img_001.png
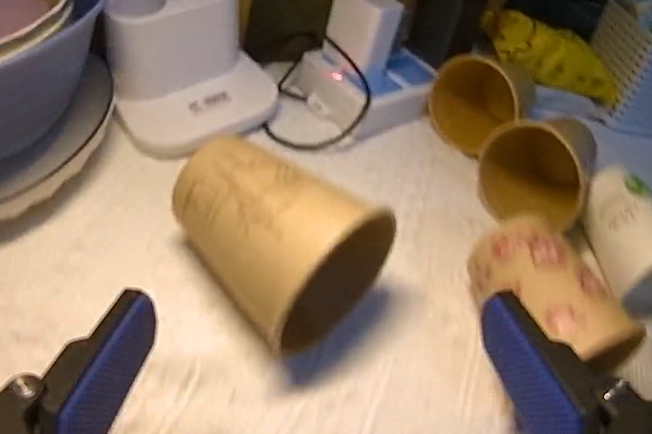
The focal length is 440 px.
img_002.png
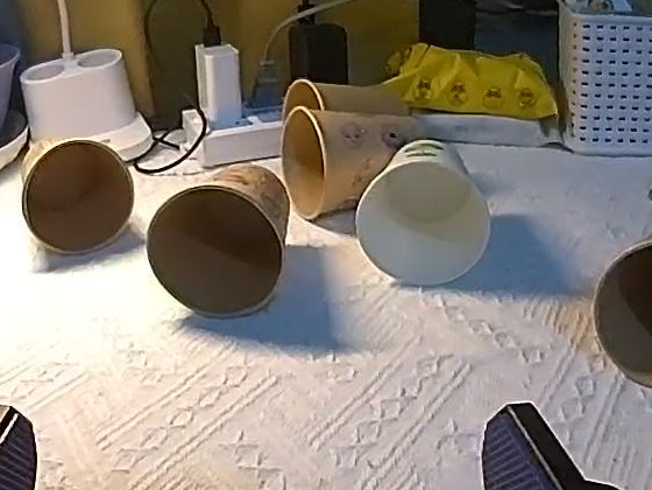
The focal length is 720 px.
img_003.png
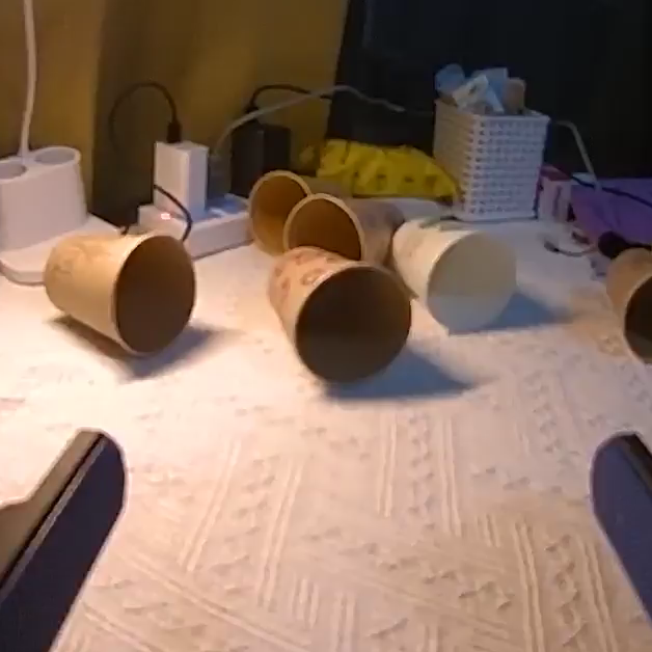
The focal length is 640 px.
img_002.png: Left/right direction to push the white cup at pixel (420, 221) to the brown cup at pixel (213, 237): left.
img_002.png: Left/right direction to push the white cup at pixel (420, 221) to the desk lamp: left.
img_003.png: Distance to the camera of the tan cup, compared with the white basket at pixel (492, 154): closer.
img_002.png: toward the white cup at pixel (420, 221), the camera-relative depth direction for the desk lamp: closer
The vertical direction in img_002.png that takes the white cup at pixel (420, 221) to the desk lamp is up.
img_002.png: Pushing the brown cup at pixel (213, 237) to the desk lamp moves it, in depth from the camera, farther
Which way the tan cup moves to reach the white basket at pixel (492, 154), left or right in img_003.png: right.
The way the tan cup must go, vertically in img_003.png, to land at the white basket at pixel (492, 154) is up.
